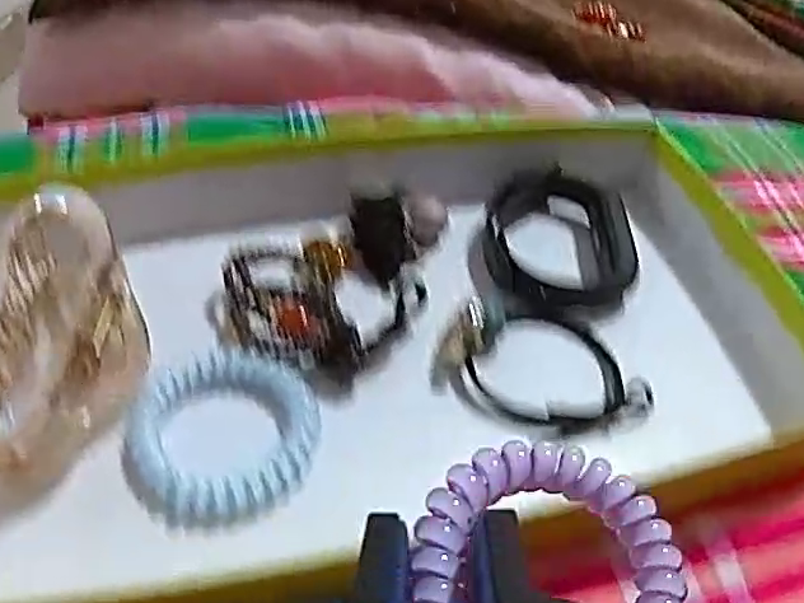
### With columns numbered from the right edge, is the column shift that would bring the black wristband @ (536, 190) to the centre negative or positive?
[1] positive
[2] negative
1

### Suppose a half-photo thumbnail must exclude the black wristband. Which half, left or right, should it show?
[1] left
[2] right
1

